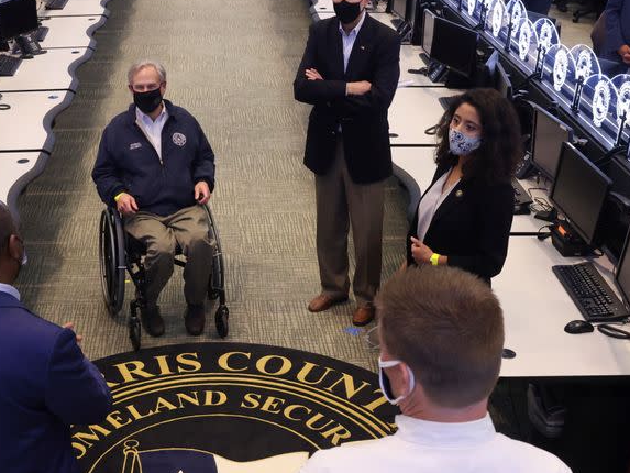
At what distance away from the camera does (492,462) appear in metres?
1.29

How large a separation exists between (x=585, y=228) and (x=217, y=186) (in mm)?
2840

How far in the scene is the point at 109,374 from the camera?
3.92 m

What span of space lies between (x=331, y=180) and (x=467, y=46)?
183 cm

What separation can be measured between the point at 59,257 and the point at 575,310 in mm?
2885

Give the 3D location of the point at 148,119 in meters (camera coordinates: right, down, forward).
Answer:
(-0.80, -0.56, 4.02)

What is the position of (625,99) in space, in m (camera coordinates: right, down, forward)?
(1.37, -0.61, 3.83)

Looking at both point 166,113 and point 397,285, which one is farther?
point 166,113

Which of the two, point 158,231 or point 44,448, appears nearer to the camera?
point 44,448

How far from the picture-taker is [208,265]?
401cm

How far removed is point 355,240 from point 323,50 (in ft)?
3.09

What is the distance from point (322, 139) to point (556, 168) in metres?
1.05

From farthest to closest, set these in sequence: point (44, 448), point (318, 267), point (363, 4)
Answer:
point (318, 267)
point (363, 4)
point (44, 448)

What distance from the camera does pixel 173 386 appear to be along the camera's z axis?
3864 mm

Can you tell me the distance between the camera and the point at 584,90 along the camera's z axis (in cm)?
434

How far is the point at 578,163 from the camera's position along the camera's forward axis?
3615mm

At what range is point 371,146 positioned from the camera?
3.86 metres

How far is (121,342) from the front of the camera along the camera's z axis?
163 inches

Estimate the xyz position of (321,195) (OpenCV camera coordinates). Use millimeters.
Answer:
(31, -200, 4112)

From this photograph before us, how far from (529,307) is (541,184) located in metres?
1.19

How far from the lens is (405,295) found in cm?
137

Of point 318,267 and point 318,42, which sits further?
point 318,267

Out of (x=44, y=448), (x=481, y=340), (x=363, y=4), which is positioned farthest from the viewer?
(x=363, y=4)
